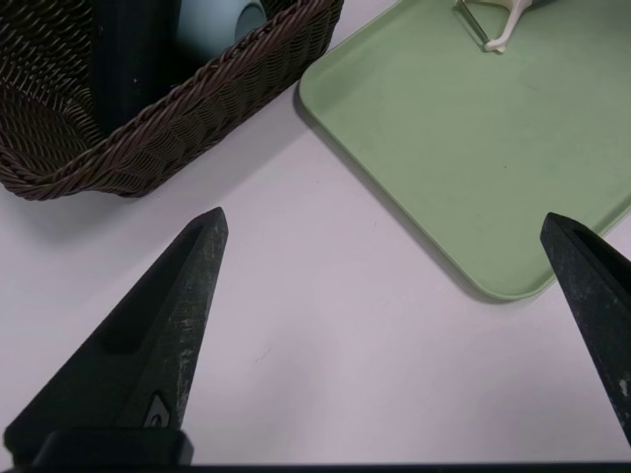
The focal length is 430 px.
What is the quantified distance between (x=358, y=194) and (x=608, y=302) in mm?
264

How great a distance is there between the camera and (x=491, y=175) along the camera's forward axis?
32.4 cm

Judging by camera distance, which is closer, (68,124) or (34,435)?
(34,435)

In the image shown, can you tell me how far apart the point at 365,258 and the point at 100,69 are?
0.242m

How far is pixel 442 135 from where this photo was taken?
0.344 metres

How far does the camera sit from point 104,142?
0.277 m

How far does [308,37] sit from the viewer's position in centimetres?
33.3

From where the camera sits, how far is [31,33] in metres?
0.367

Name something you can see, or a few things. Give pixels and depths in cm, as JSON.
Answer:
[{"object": "black pouch", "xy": [133, 58], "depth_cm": 31.4}, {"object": "blue-grey cup", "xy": [212, 23], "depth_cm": 32.9}, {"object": "tray", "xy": [489, 165], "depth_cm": 32.7}]

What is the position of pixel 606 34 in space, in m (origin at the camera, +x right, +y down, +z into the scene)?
(0.253, -0.176, 0.346)

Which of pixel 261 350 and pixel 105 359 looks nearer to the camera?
pixel 105 359

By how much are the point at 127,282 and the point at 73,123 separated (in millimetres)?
156

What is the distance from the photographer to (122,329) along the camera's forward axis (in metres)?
0.082

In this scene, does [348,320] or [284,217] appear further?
[284,217]

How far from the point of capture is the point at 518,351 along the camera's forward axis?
0.282m

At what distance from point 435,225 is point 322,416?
161 millimetres

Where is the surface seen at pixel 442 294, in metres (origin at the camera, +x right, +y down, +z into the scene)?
(0.093, 0.043, 0.305)

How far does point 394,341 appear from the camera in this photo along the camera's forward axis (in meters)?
0.301
